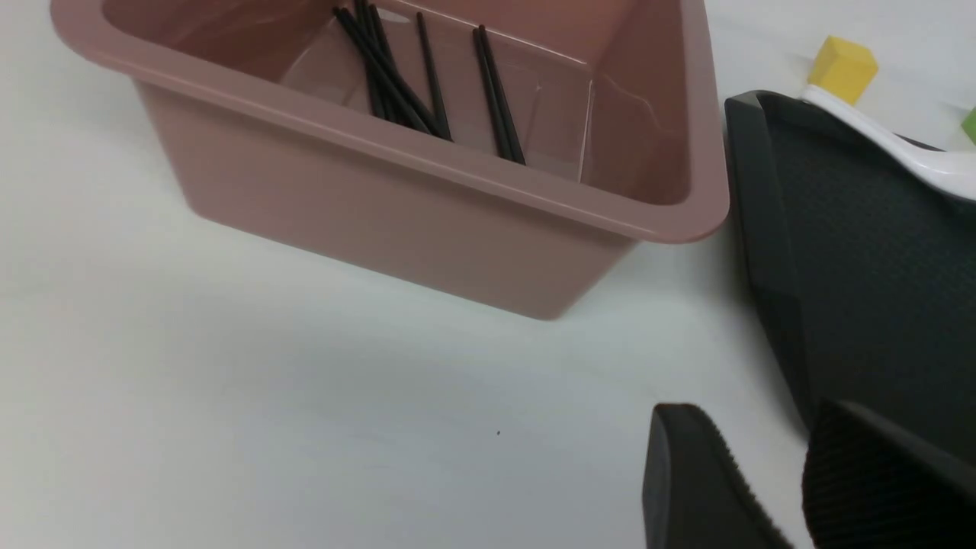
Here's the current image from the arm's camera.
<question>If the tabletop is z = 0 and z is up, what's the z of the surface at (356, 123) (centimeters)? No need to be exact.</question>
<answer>About 8 centimetres</answer>
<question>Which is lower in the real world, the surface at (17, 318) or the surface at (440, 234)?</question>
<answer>The surface at (17, 318)</answer>
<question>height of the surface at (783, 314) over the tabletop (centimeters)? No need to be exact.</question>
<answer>About 2 centimetres</answer>
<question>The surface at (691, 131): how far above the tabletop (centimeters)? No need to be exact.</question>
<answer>About 9 centimetres</answer>
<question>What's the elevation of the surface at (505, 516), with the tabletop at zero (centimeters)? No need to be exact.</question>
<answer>About 0 centimetres</answer>
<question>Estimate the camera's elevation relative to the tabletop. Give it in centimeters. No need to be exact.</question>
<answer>About 21 centimetres</answer>
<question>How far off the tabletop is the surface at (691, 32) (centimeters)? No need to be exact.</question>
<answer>About 9 centimetres</answer>
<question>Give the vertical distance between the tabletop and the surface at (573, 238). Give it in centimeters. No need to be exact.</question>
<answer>About 6 centimetres</answer>
